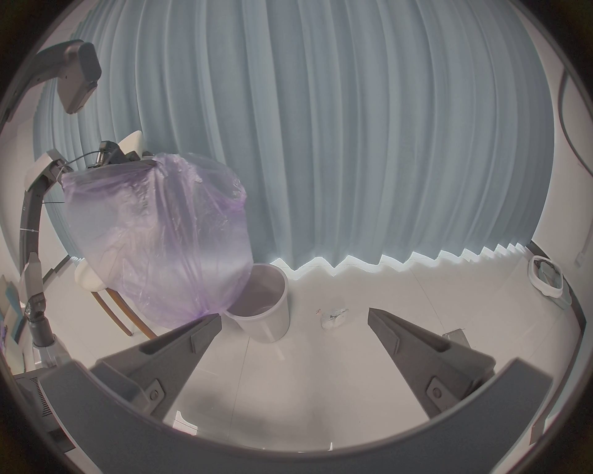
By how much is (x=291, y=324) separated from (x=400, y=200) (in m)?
0.690

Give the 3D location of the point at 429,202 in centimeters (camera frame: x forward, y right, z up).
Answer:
(59.6, 61.9, 16.1)

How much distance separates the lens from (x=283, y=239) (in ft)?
2.463

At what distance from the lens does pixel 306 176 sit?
62.2 cm

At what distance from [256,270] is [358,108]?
672 mm

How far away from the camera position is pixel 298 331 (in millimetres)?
550

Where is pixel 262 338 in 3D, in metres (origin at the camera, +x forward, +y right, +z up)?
(0.488, -0.114, -0.348)

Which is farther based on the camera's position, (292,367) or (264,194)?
(264,194)

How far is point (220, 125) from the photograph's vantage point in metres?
0.471

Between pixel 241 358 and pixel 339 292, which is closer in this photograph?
pixel 241 358

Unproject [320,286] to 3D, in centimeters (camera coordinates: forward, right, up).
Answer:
(73.0, 11.6, -23.3)

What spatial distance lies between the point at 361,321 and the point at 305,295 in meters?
0.262

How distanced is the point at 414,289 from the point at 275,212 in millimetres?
756

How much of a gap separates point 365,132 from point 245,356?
890mm

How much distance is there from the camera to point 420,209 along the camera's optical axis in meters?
0.617

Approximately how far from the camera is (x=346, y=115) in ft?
1.471

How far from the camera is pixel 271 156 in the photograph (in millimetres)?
545

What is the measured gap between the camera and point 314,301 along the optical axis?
667 mm

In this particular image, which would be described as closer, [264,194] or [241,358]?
[241,358]

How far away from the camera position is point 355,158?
0.539 meters

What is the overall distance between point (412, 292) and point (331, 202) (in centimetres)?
58.0
